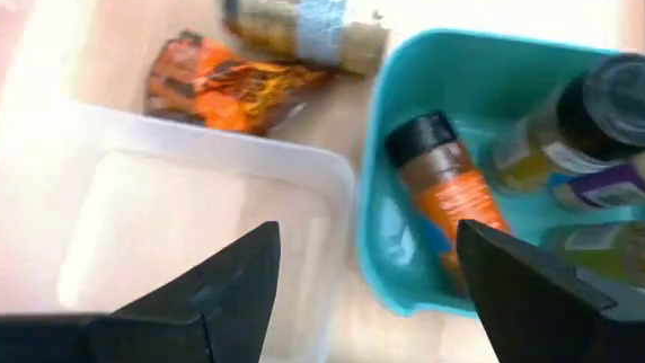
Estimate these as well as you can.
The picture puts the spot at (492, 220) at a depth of 0.213 meters.
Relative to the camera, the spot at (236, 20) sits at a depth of 0.233 meters.
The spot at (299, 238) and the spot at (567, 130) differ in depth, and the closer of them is the spot at (567, 130).
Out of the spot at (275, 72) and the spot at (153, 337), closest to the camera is the spot at (153, 337).
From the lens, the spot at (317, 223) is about 0.250 meters away.
